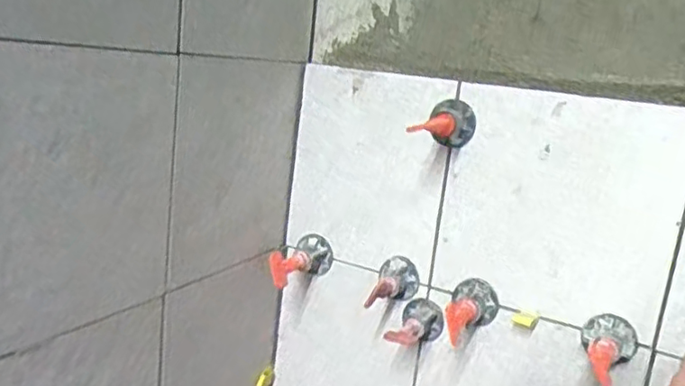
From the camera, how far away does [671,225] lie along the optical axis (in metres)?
0.371

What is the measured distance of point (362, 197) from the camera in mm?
468

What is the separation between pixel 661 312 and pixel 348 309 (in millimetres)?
221

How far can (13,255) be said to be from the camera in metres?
0.288

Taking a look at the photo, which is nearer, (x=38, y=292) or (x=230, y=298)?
(x=38, y=292)

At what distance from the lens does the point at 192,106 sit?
37.5 centimetres

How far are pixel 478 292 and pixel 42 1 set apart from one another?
0.315 m

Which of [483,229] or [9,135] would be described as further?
[483,229]

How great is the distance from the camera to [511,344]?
42.5cm

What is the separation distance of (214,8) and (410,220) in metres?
0.200

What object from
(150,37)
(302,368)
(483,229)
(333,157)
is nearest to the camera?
(150,37)

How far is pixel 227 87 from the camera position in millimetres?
406

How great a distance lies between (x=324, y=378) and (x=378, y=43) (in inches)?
10.90

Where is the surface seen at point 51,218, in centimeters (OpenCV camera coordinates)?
(-14.5, 1.3, 30.5)

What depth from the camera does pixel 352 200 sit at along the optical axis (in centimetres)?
47.3

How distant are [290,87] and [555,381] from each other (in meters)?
0.285

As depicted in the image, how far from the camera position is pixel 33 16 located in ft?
0.906

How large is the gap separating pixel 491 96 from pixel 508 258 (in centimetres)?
11.2

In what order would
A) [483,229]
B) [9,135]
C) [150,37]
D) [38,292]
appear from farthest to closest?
[483,229]
[150,37]
[38,292]
[9,135]

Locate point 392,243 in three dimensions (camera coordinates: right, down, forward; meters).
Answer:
(0.038, 0.038, 0.460)

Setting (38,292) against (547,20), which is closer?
(38,292)

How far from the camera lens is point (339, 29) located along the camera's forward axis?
0.482 m

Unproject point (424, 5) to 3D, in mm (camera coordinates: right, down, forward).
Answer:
(60, -136, 445)
